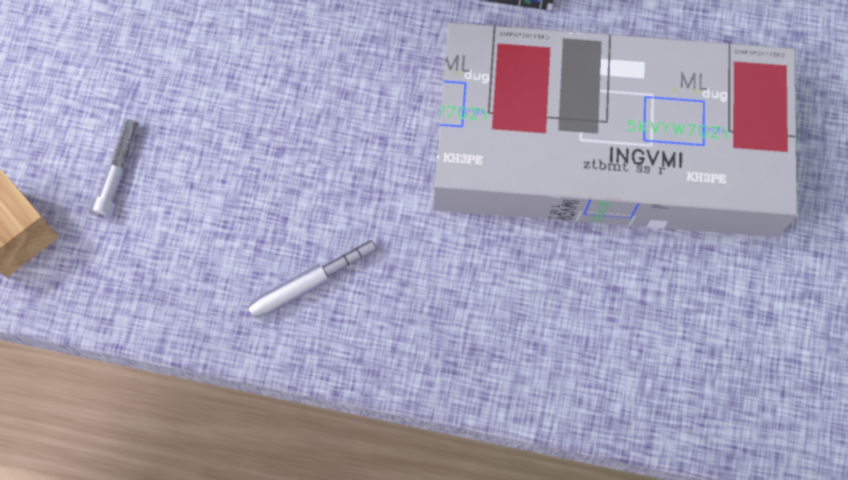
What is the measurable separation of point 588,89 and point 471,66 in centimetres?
6.1

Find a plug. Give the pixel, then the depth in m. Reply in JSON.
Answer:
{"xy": [306, 281], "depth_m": 0.616}

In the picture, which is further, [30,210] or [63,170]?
[63,170]

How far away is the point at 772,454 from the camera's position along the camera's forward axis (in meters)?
0.602

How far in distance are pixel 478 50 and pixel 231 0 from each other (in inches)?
5.79

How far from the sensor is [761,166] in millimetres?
608

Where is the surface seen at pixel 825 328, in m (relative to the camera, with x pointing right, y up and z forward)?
(0.204, -0.045, 0.622)

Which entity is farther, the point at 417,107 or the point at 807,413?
the point at 417,107

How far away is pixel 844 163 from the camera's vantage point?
2.130 ft

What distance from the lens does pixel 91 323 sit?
0.619m

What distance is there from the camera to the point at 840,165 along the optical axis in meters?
0.649

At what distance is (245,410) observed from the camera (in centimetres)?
133.4

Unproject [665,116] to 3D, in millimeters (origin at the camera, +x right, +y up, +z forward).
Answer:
(122, 62, 616)

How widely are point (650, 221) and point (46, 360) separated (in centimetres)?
90.8

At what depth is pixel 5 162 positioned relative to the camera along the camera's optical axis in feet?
2.114

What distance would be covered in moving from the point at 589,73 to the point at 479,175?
8.0 cm

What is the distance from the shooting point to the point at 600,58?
0.625 metres
